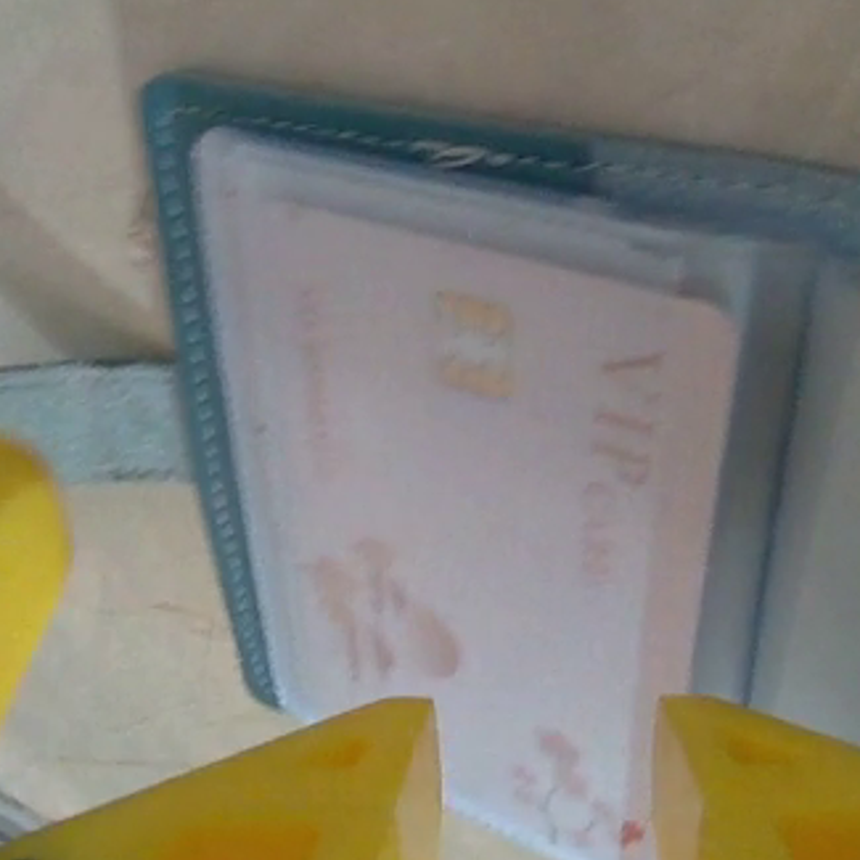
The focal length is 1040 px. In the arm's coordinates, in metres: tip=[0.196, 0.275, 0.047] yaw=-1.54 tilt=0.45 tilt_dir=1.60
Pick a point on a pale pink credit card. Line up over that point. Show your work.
Pale pink credit card: at (485, 488)
Where the gripper would land: (640, 590)
Offset right in the picture ≈ -0.019 m
Offset up in the picture ≈ 0.009 m
Picture right, in the arm's axes = (cos(yaw), sin(yaw)) = (cos(-1.54), sin(-1.54)) = (0.031, -1.000)
Picture up, in the arm's axes = (-sin(yaw), cos(yaw)) = (1.000, 0.031)
Move = offset right × picture right + offset up × picture up = -0.019 × (0.031, -1.000) + 0.009 × (1.000, 0.031) = (0.008, 0.019) m
New position = tip + move = (0.196, 0.275) + (0.008, 0.019) = (0.204, 0.294) m
Length of the move = √(0.008² + 0.019²) = 0.021 m
Lined up already (within 0.02 m)? 0.021 ≥ 0.02, so no
